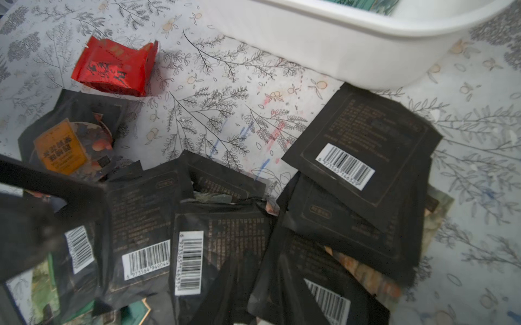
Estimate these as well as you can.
**Question:** In the wrist camera's image, what's the vertical gap between the white barcode label near (188, 269) and the gripper's pointing direction?
a: down by 3.2 cm
b: up by 3.2 cm
**Answer:** a

**Question:** Say whether the white barcode label near (188, 269) is left of the gripper.
a: Yes
b: No
**Answer:** a

**Question:** I need the distance from the fingertips to the barcode tea bag near (364, 148).
a: 19.3 cm
b: 70.4 cm
c: 36.9 cm
d: 10.1 cm
**Answer:** d

**Question:** How deep is the white barcode label near (188, 269) relative to the fingertips, in the gripper's pointing direction?
**Answer:** 2.0 cm

